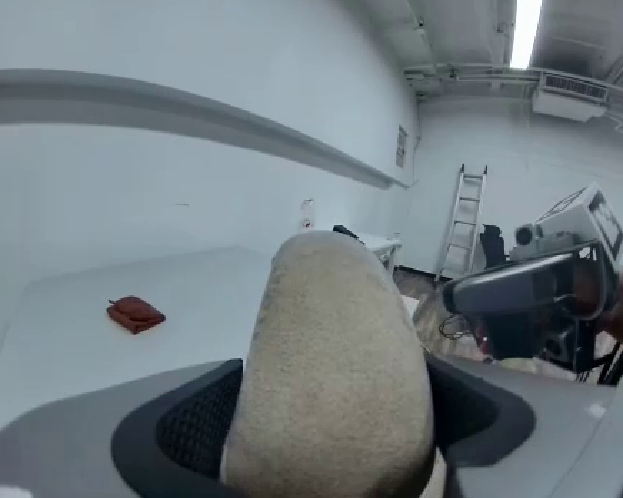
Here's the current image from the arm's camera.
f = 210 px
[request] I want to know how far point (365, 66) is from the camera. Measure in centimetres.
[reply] 164.5 cm
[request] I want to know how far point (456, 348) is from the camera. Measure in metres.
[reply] 1.470 m
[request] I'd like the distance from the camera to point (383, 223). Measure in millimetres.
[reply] 2884 mm
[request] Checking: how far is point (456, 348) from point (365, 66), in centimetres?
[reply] 269.1 cm
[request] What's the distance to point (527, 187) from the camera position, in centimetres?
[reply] 212.9 cm
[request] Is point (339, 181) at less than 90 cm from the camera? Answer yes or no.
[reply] no
